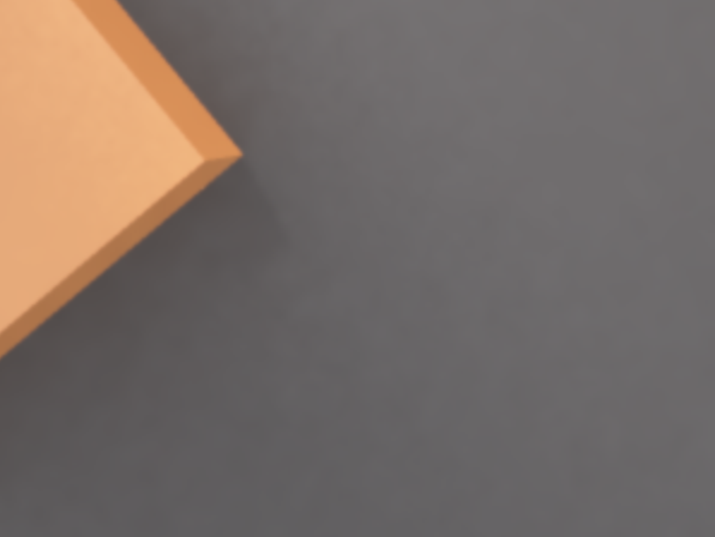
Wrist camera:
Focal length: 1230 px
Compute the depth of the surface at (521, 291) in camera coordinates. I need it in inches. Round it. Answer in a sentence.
The estimated depth of the surface at (521, 291) from the camera is 7 in.

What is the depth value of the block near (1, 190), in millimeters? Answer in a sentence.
The camera is separated from the block near (1, 190) by 165 mm.

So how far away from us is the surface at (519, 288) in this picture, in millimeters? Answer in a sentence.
The depth of the surface at (519, 288) is 184 mm.

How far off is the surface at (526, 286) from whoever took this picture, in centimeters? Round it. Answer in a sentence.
The distance from the camera to the surface at (526, 286) is 18 cm.

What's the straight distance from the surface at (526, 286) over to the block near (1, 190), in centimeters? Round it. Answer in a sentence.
Measured point to point, the surface at (526, 286) and the block near (1, 190) are 8 cm apart.

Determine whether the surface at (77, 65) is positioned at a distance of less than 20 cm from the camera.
Yes.

